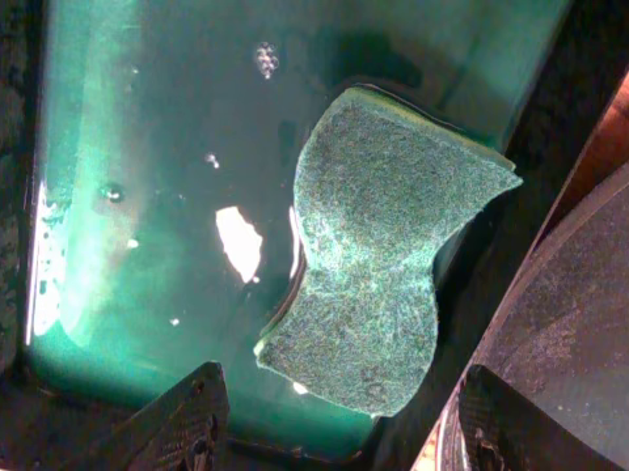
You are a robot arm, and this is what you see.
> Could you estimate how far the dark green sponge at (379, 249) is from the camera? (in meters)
0.151 m.
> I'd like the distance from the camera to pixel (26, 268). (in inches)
7.4 in.
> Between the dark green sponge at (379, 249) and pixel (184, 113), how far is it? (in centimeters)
8.9 cm.
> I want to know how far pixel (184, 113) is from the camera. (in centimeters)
16.3 cm.
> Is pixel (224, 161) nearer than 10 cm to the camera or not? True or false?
False.
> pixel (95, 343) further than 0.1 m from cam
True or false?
True.
